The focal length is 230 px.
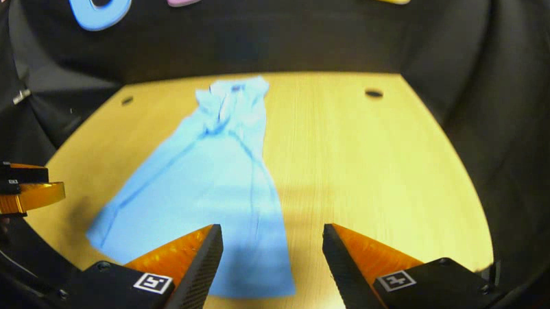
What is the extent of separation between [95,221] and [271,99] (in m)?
0.53

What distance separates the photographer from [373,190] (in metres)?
0.33

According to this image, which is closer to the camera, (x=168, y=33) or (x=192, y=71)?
(x=168, y=33)

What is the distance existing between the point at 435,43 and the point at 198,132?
0.74 meters

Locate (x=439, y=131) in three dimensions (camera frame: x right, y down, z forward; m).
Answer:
(0.388, -0.048, 0.410)

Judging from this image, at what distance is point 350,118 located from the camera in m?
0.47

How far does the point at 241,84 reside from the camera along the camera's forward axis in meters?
0.62

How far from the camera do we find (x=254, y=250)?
10.67 inches

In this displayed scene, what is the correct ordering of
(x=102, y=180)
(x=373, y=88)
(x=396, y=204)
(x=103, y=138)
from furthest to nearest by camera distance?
1. (x=373, y=88)
2. (x=103, y=138)
3. (x=102, y=180)
4. (x=396, y=204)

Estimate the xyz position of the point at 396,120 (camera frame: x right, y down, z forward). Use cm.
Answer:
(28.6, -8.1, 45.2)

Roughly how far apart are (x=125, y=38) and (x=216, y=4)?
34.6cm

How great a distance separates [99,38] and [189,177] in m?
0.68

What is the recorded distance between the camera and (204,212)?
31.3 cm

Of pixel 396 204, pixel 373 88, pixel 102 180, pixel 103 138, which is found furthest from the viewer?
pixel 373 88

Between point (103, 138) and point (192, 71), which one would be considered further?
point (192, 71)

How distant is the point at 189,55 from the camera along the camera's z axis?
591mm

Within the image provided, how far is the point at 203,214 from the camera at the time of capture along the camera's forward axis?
12.16 inches

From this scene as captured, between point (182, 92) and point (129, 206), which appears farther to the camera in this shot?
point (182, 92)

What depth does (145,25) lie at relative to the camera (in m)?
0.46

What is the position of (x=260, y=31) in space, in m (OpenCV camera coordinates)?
(-0.038, -0.385, 0.517)

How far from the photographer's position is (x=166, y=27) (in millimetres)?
484

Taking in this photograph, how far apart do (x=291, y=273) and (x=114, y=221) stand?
11.76 inches

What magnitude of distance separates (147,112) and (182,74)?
21.0 cm
